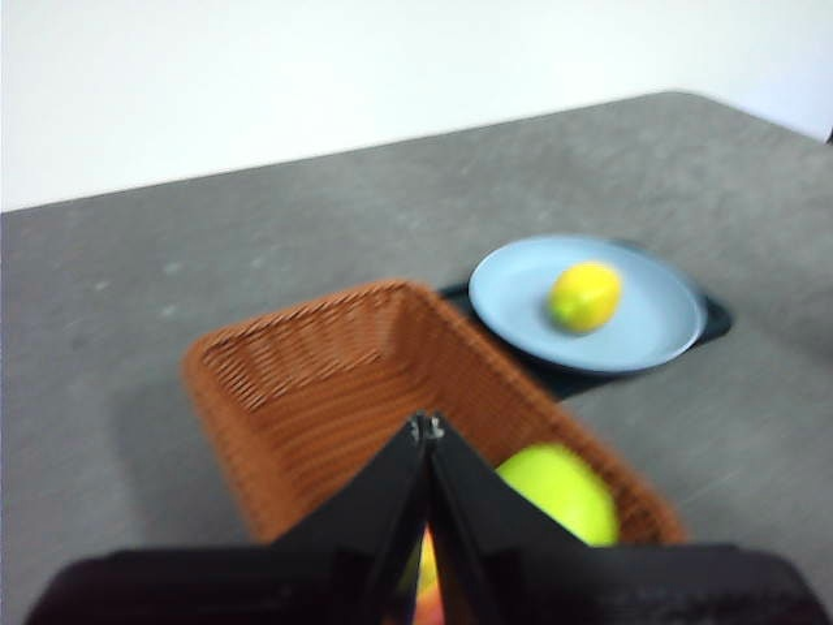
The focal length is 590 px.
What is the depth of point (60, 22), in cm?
59.6
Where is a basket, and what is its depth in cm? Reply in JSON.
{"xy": [301, 378], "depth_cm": 45.7}
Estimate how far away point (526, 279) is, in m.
0.588
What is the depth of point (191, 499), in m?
0.388
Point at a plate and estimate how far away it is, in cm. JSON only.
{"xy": [651, 327], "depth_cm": 53.3}
